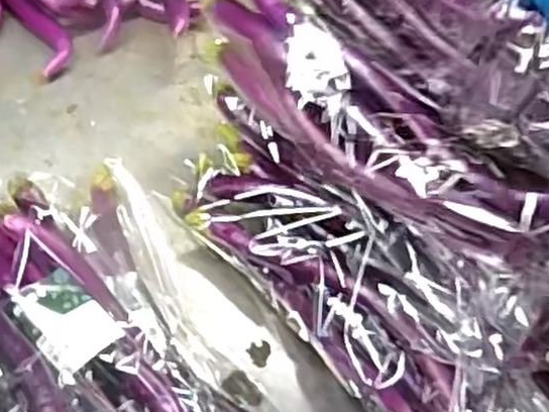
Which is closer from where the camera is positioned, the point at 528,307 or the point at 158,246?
the point at 528,307

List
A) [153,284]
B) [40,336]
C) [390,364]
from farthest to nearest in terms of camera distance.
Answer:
[153,284] > [390,364] > [40,336]

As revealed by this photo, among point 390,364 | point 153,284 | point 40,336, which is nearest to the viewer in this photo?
point 40,336

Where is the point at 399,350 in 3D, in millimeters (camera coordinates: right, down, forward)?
(99, 118, 611)

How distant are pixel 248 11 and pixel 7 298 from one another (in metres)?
0.320

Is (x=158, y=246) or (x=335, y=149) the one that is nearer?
(x=335, y=149)

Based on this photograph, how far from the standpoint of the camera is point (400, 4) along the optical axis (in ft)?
1.918

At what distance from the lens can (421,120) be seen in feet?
1.988

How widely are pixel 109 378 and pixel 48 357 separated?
48 millimetres

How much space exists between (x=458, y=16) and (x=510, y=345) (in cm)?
23.2

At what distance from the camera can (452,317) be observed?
1.946 ft

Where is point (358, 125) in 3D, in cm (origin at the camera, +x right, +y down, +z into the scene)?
(6.2, -6.0, 60.7)

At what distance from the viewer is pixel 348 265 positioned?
63.9cm

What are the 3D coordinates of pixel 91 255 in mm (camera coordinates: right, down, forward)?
(-162, 44, 641)

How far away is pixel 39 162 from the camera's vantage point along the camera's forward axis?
2.538 feet

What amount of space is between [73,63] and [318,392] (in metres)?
0.475

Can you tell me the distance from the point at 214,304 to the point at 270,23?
0.256 metres

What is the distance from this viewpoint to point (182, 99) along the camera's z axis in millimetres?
852

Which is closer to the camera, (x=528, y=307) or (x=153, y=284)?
(x=528, y=307)

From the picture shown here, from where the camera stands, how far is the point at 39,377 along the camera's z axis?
48.0 centimetres

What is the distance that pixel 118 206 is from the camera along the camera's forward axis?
2.331ft

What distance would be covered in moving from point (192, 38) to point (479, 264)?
18.68 inches

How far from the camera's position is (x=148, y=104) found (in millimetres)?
846
